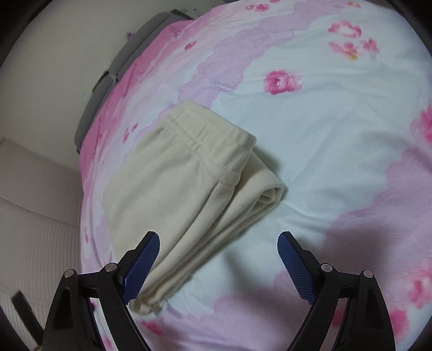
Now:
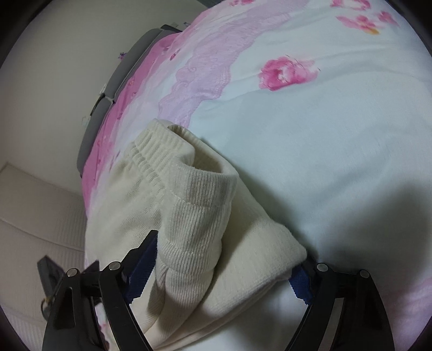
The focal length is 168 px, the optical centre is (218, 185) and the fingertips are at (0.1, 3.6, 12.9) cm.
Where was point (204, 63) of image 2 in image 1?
[222, 61]
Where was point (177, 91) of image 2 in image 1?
[197, 80]
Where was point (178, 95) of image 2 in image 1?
[198, 84]
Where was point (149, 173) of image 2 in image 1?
[185, 133]
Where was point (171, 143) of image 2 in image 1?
[206, 116]
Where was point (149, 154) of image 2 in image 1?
[186, 121]
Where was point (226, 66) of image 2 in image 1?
[240, 68]
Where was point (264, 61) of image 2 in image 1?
[268, 70]
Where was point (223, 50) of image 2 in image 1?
[238, 54]
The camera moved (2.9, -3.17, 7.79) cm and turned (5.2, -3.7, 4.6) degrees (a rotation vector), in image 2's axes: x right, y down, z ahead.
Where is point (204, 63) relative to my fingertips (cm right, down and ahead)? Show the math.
Same point in image 1: (222, 61)
Lens distortion: large, but it has little effect on this depth
With the camera's turn undone = (222, 61) rotated by (-5.2, 3.7, -4.6) degrees = (224, 83)
Shift in x = 224 − 204 = 20 px
Pixels from centre = 224 − 218 = 6 px
Depth = (focal length × move right − pixels from centre × move ahead) ÷ shift = (168 × 2.9 − 6 × 7.79) ÷ 20 = (487.2 − 46.74) ÷ 20 = 440.46 ÷ 20 = 22.0 cm
Right of the camera ≈ -2.4 cm
Down from the camera ≈ -20.2 cm
Offset = (right, down, depth) − fingertips = (-2.4, -20.2, 22.0) − (0.1, 3.6, 12.9) = (-2.5, -23.8, 9.1) cm
Between the fingers? no
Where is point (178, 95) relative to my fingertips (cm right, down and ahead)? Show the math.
Same point in image 1: (198, 84)
Lens distortion: large, but it has little effect on this depth
With the camera's turn undone = (198, 84) rotated by (-5.2, 3.7, -4.6) degrees = (203, 106)
Shift in x = 203 − 178 = 25 px
Pixels from centre = 203 − 218 = -15 px
Depth = (focal length × move right − pixels from centre × move ahead) ÷ shift = (168 × 2.9 − (-15) × 7.79) ÷ 25 = (487.2 − (-116.85)) ÷ 25 = 604.05 ÷ 25 = 24.2 cm
Right of the camera ≈ -6.6 cm
Down from the camera ≈ -14.9 cm
Offset = (right, down, depth) − fingertips = (-6.6, -14.9, 24.2) − (0.1, 3.6, 12.9) = (-6.7, -18.5, 11.3) cm
Between the fingers? no
